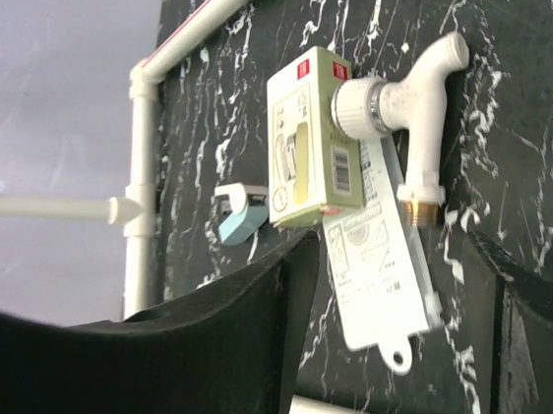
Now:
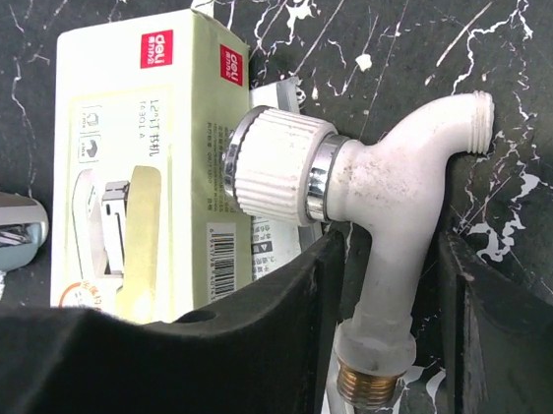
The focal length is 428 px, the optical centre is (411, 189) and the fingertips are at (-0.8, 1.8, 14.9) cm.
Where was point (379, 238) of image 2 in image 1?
[410, 125]
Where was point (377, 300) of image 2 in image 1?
[414, 158]
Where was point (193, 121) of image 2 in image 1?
[319, 96]
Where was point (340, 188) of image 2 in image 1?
[385, 105]
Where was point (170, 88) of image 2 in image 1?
[309, 83]
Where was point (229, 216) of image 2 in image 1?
[344, 145]
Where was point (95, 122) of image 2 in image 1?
[282, 111]
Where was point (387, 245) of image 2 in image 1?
[414, 126]
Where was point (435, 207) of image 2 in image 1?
[439, 101]
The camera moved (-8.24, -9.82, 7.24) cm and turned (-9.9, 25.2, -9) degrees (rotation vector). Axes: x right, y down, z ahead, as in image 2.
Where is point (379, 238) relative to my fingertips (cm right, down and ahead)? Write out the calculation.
Match in image 1: (410, 125)
Lens distortion: small
Without the rotation = (410, 125) rotated by (9.9, -25.2, 9) degrees = (223, 19)
Parallax in y = 19 - 238 = -219 px
Pixels from centre = 19 - 189 = -170 px
Depth = (focal length × move down - pixels from centre × move ahead) / parallax = (428 × (-9.82) - (-170) × 7.24) / (-219) = (-4202.96 - (-1230.8)) / (-219) = -2972.16 / (-219) = 13.6 cm
Right of the camera = (x - centre x) × depth / focal length = (379 - 411) × 13.6 / 428 = -1.0 cm
Down from the camera = (y - centre y) × depth / focal length = (238 - 189) × 13.6 / 428 = 1.6 cm
Offset = (right, down, depth) - fingertips = (-1.0, 1.6, 13.6) - (-0.8, 1.8, 14.9) = (-0.2, -0.2, -1.3) cm
If I closed now, would that point be between the fingertips? maybe
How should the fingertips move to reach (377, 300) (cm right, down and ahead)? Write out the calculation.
Match in image 1: (414, 158)
Lens distortion: small
Without the rotation = (414, 158) rotated by (9.9, -25.2, 9) degrees = (223, 59)
Parallax in y = 59 - 300 = -241 px
Pixels from centre = 59 - 189 = -130 px
Depth = (focal length × move down - pixels from centre × move ahead) / parallax = (428 × (-9.82) - (-130) × 7.24) / (-241) = (-4202.96 - (-941.2)) / (-241) = -3261.76 / (-241) = 13.5 cm
Right of the camera = (x - centre x) × depth / focal length = (377 - 411) × 13.5 / 428 = -1.1 cm
Down from the camera = (y - centre y) × depth / focal length = (300 - 189) × 13.5 / 428 = 3.5 cm
Offset = (right, down, depth) - fingertips = (-1.1, 3.5, 13.5) - (-0.8, 1.8, 14.9) = (-0.3, 1.7, -1.4) cm
If I closed now, would that point be between the fingertips? yes
